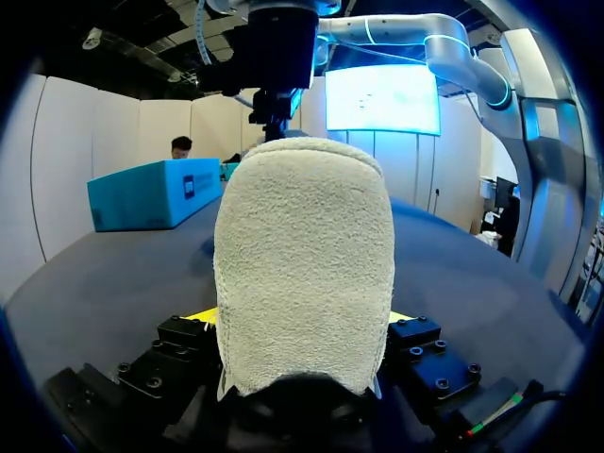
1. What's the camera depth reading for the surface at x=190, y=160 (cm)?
About 41.6 cm from the camera.
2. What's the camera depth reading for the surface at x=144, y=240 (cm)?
About 29.2 cm from the camera.
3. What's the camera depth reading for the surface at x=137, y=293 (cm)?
About 15.5 cm from the camera.
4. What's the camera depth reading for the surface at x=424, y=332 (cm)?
About 6.1 cm from the camera.
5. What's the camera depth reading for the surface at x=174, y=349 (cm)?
About 5.3 cm from the camera.
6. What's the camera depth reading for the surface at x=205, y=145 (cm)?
About 226.2 cm from the camera.
